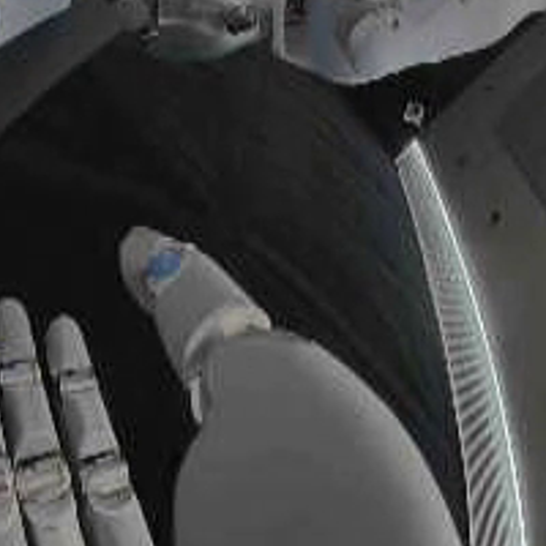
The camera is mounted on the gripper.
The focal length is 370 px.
Distance of the point at x=358, y=176 from the lens? Answer: 1.98 m.
Distance of the point at x=416, y=99 from the lens? Answer: 2.73 m.
Distance of the point at x=247, y=257 from the lens? Answer: 0.98 m.
Distance of the point at x=380, y=105 from the lens? Answer: 2.85 m.
Distance of the point at x=227, y=170 from the lens? Answer: 1.12 m.
Distance of the point at x=479, y=285 from the lens? Answer: 1.86 m.
Report the depth value at the point at x=470, y=318. Answer: 1.81 m.
What distance is there between the point at x=470, y=318 and the point at x=479, y=285? Answer: 0.16 m.
